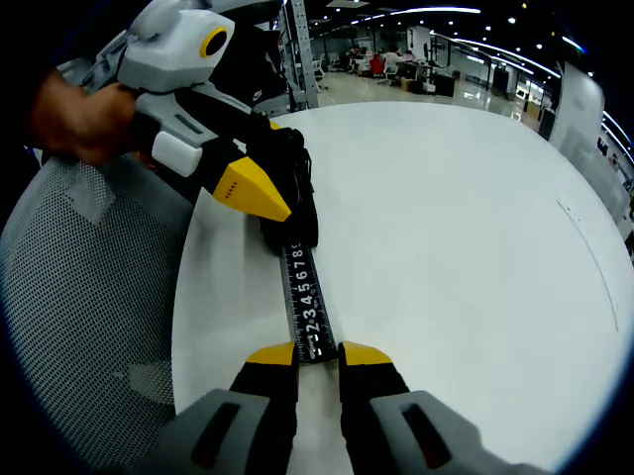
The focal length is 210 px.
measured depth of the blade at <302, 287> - 0.139 meters
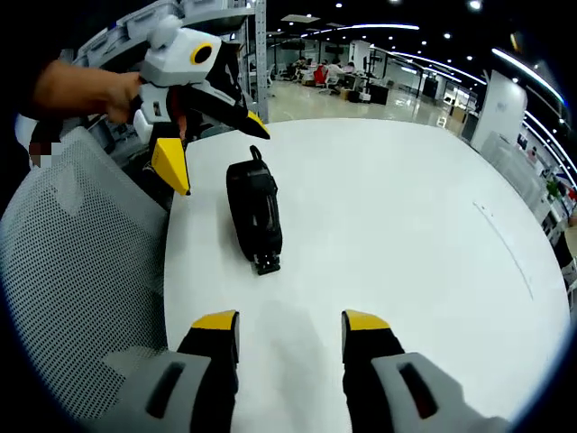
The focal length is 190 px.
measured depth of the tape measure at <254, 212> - 0.171 meters
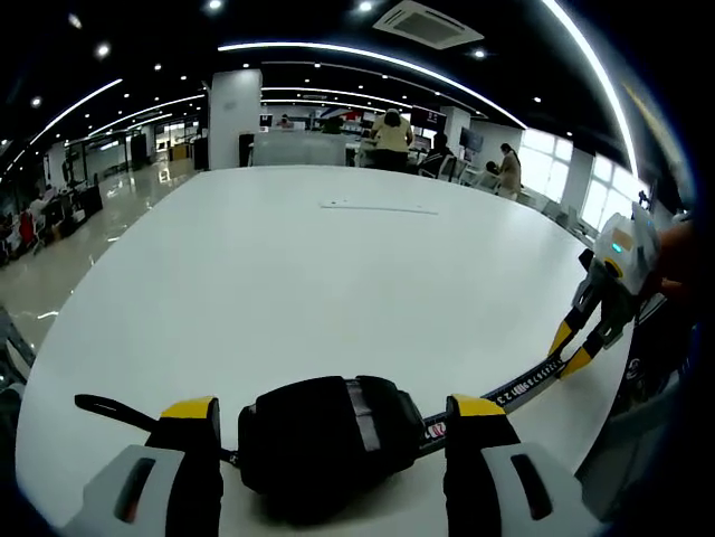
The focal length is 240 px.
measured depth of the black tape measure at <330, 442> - 0.065 meters
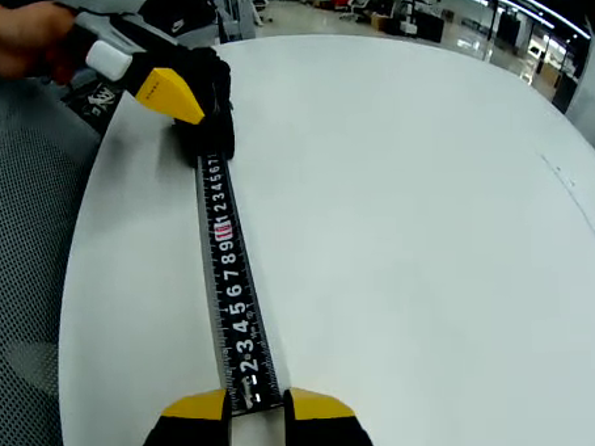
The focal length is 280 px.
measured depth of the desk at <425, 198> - 0.202 meters
